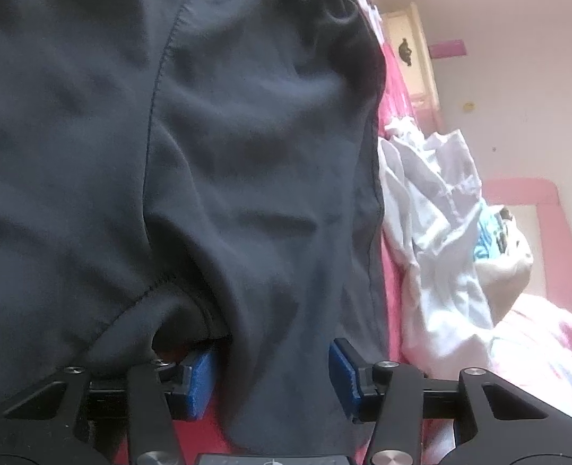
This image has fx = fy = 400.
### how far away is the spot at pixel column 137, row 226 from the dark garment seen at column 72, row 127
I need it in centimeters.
3.6 cm

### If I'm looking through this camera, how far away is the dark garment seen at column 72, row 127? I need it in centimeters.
9.5 cm

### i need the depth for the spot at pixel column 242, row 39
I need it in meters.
0.177 m

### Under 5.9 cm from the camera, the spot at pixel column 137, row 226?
Nope

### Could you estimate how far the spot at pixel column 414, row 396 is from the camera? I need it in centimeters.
8.3 cm

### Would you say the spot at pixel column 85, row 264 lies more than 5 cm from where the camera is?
Yep

